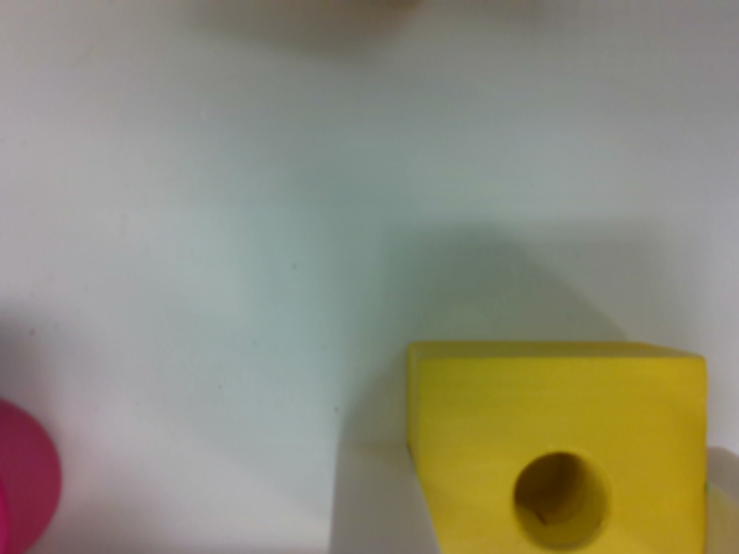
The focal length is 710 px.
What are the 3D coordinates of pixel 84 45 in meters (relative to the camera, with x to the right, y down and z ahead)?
(-0.060, -0.048, 0.150)

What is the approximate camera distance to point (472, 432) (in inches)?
4.79

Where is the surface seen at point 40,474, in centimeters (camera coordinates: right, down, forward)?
(-6.8, 4.1, 14.6)

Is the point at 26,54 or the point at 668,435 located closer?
the point at 668,435

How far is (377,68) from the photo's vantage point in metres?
0.151

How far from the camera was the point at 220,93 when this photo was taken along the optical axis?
150 mm

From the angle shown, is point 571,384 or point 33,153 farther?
point 33,153

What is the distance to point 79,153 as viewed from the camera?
0.491ft

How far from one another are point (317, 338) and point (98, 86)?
0.070 meters

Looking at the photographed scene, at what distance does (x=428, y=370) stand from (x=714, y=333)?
0.237 feet

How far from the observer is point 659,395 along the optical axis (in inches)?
4.78

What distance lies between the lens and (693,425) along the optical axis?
12.2 cm

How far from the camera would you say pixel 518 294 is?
0.501ft

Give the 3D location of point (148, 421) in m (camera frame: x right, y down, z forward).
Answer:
(-0.047, 0.031, 0.151)

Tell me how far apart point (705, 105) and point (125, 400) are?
0.456ft

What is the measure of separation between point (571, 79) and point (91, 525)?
0.456 ft

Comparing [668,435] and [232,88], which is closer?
[668,435]

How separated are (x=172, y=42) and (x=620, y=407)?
0.375 feet

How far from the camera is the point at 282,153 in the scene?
0.151 metres

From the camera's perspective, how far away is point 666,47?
153 mm

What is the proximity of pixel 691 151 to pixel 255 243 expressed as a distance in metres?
0.096
